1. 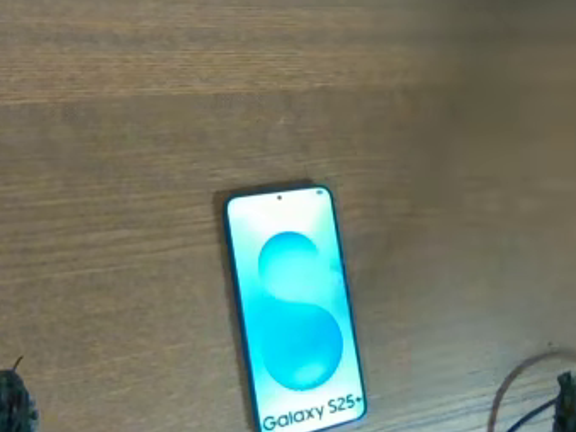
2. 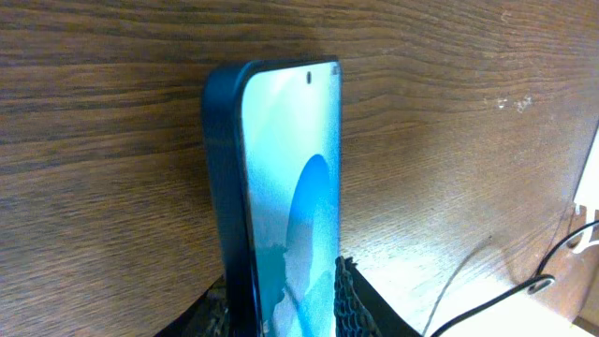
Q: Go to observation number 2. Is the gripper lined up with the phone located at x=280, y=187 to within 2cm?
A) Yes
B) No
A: B) No
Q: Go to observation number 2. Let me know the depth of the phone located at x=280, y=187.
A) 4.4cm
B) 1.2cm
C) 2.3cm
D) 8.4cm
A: D) 8.4cm
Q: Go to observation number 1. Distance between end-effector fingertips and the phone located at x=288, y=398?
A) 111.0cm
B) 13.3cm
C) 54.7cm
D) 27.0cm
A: D) 27.0cm
